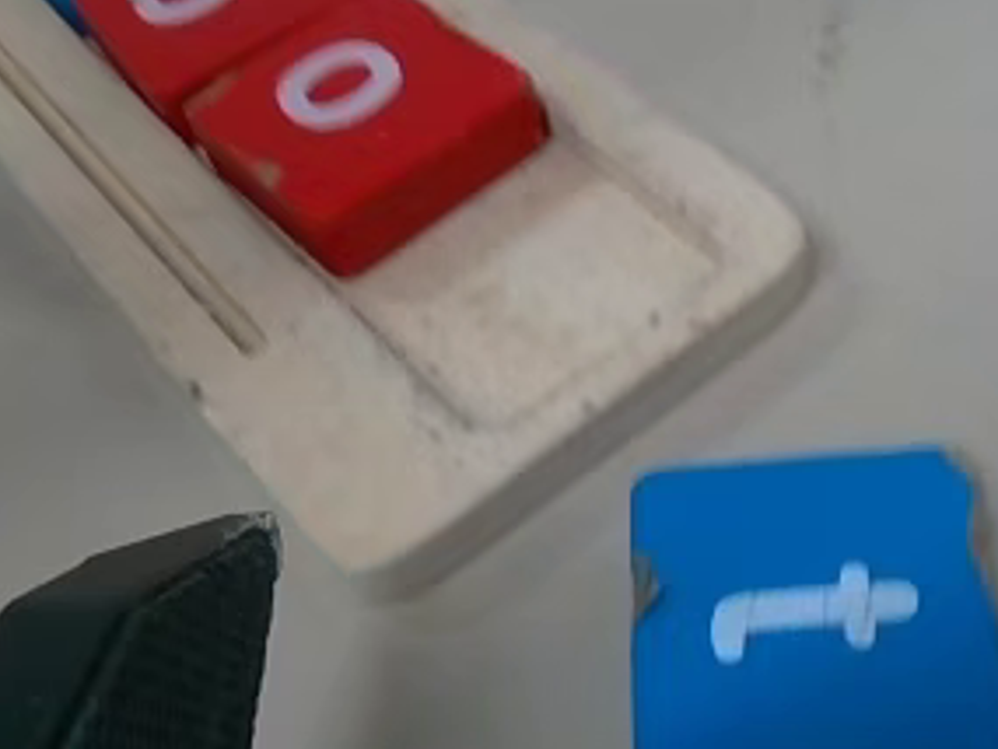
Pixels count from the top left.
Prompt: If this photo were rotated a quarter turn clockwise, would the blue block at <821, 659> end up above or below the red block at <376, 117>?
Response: Below.

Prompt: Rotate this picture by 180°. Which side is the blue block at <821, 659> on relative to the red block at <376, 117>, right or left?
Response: Left.

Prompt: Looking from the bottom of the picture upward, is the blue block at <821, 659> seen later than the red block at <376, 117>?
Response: No.

